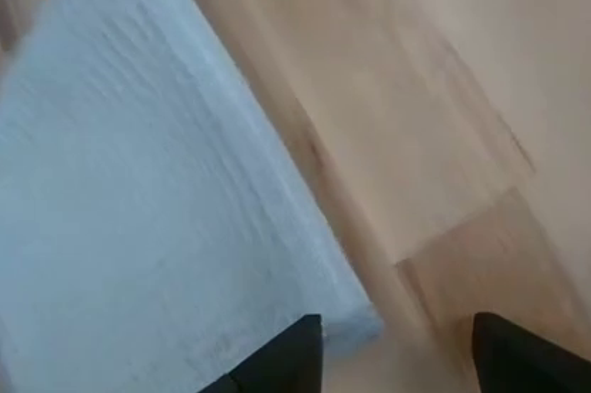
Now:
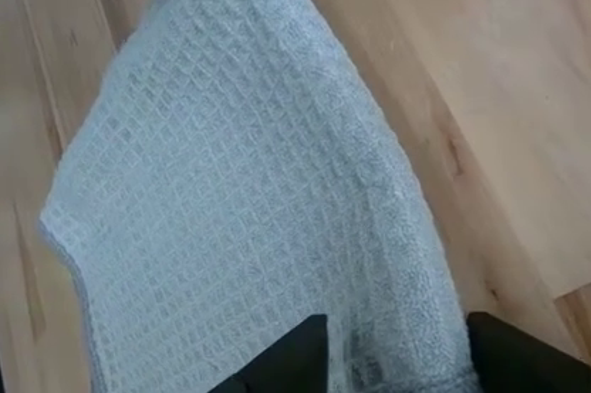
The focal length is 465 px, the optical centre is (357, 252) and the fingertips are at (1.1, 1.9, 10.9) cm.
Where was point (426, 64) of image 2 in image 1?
[290, 80]
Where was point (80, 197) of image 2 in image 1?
out of view
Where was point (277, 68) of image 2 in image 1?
[173, 70]
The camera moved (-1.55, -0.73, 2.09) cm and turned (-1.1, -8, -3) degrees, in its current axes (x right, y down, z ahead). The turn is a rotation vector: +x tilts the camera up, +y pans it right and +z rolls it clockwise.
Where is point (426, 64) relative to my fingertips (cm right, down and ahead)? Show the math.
Match in image 1: (290, 80)
Lens distortion: small
Corrected for the turn = (290, 80) rotated by (1.1, 8, 3) degrees = (364, 70)
Parallax in x = 364 − 426 = -62 px
Pixels from centre = 364 − 357 = 7 px
Depth = (focal length × move right − pixels from centre × move ahead) ÷ parallax = (465 × (-1.55) − 7 × 2.09) ÷ (-62) = (-720.75 − 14.63) ÷ (-62) = -735.38 ÷ (-62) = 11.9 cm
Right of the camera = (x − centre x) × depth ÷ focal length = (426 − 357) × 11.9 ÷ 465 = 1.8 cm
Down from the camera = (y − centre y) × depth ÷ focal length = (64 − 252) × 11.9 ÷ 465 = -4.8 cm
From the fingertips = (right, down, depth) − fingertips = (1.8, -4.8, 11.9) − (1.1, 1.9, 10.9) = (0.7, -6.7, 1.0) cm
Would the fingertips close on that exact spot? no
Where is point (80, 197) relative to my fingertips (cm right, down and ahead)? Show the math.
Match in image 1: out of view, so can't triangulate
Estimated depth ≈ 21.7 cm
Right of the camera ≈ -13.1 cm
Down from the camera ≈ -2.6 cm
From the fingertips = (right, down, depth) − fingertips = (-13.1, -2.6, 21.7) − (1.1, 1.9, 10.9) = (-14.2, -4.5, 10.8) cm
Would the fingertips close on that exact spot? no
